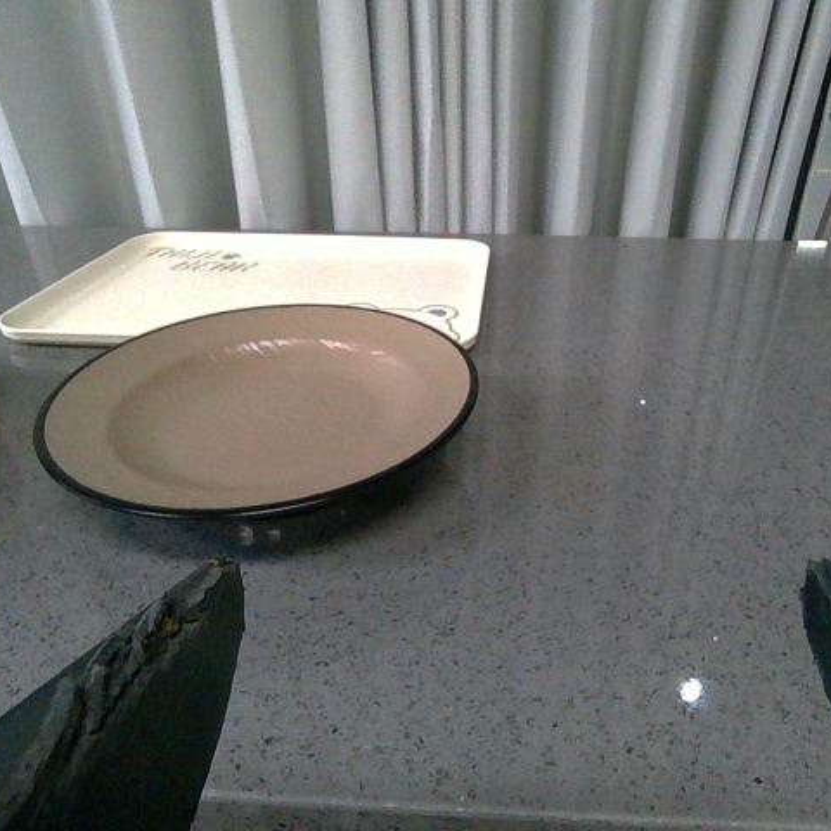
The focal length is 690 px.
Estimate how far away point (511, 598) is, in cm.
30.1
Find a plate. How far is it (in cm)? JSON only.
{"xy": [269, 411], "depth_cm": 39.5}
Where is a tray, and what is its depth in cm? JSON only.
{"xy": [161, 277], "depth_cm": 65.3}
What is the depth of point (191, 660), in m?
0.082
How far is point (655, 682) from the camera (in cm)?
26.2
